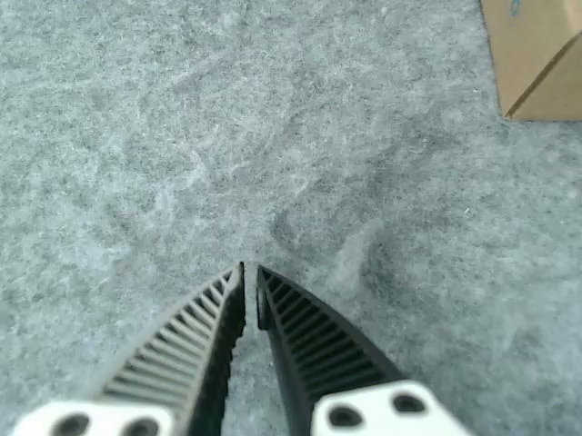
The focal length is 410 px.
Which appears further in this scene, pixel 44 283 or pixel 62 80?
pixel 62 80

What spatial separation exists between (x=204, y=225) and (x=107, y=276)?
0.040 metres

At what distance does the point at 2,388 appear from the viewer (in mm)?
145

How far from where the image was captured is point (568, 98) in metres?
0.155

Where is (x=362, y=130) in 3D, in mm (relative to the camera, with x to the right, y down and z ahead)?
(31, -39, 174)

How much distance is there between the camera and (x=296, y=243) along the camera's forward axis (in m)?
0.156

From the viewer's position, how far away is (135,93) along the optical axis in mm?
183

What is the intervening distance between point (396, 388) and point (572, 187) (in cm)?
13.3

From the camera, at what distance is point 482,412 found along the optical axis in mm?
136

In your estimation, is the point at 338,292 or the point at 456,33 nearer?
the point at 338,292

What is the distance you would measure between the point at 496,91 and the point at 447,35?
3.5cm

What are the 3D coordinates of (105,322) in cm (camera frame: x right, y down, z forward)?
(-6.7, 3.7, 15.0)

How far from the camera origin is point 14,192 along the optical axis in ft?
0.554

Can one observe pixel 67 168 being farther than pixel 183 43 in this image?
No

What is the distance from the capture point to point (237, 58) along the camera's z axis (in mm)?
188

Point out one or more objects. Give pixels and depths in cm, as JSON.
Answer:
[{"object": "box", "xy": [536, 54], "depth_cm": 14.6}]

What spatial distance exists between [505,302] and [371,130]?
0.084 metres

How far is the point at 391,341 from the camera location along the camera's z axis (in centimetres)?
14.4
